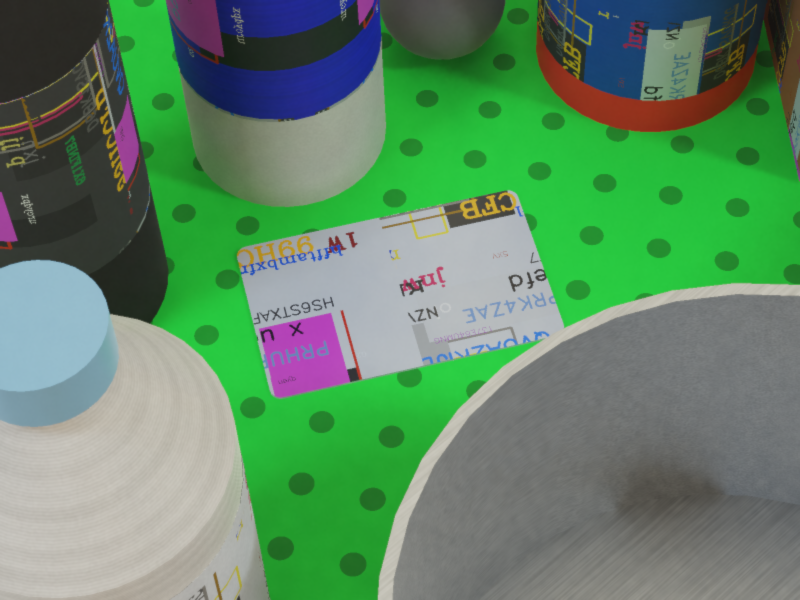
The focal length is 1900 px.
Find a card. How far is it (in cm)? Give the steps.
Location: (396, 293)
Opposite edges: (254, 324), (540, 260)
Size in the image = sqrt((540 - 254)**2 + (324 - 260)**2) = 293 px
Actual size ~ 8.6 cm
Distance = focal length * actual size / size in the image = 1900 * 8.6 / 293 = 55.8 cm
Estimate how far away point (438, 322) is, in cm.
54.6
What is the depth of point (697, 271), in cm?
55.5
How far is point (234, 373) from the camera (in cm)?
53.9
